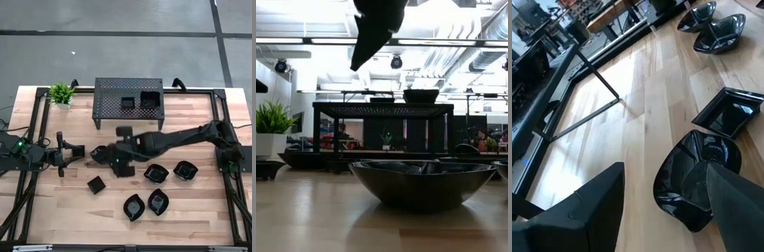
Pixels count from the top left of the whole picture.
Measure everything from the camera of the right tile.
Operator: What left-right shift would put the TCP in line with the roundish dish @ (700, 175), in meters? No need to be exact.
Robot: Right 0.04 m.
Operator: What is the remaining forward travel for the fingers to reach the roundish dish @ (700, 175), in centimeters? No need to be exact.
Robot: 11 cm.
